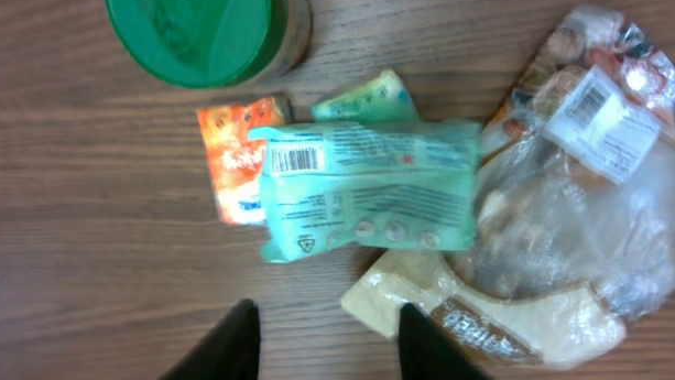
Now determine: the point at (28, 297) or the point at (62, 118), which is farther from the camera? the point at (28, 297)
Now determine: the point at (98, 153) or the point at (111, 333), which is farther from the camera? the point at (111, 333)
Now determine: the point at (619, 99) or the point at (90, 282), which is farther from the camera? the point at (90, 282)
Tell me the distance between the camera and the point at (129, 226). approx. 10.6 in
